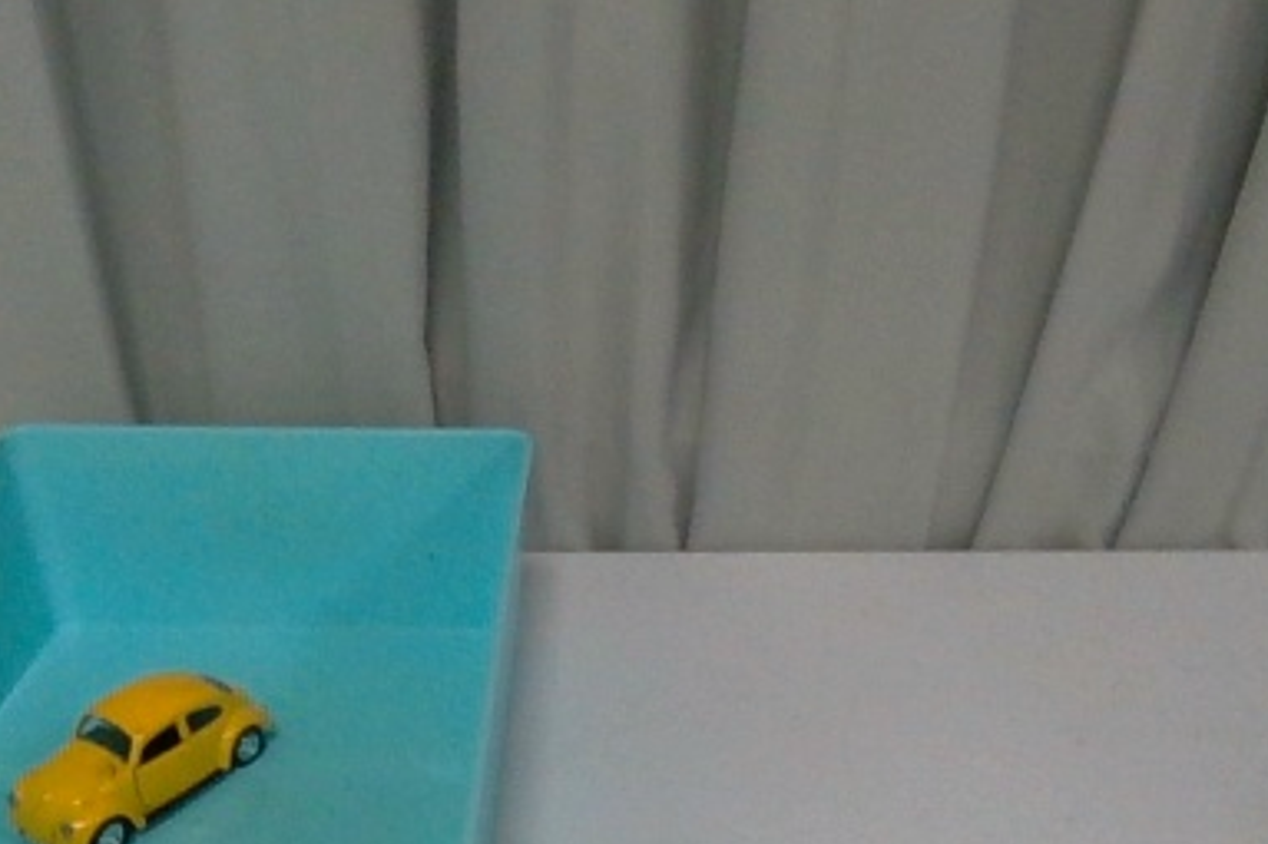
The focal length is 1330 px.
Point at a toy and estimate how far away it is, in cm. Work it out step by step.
Position in the image: (163, 736)
Opposite edges: (25, 835), (238, 688)
Span in the image = √((238 − 25)² + (835 − 688)²) = 259 px
True span ≈ 9.1 cm
Distance = focal length × true span ÷ span in the image = 1330 × 9.1 ÷ 259 = 46.7 cm
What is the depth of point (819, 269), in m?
0.585
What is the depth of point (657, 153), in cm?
55.6
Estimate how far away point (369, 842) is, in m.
0.483
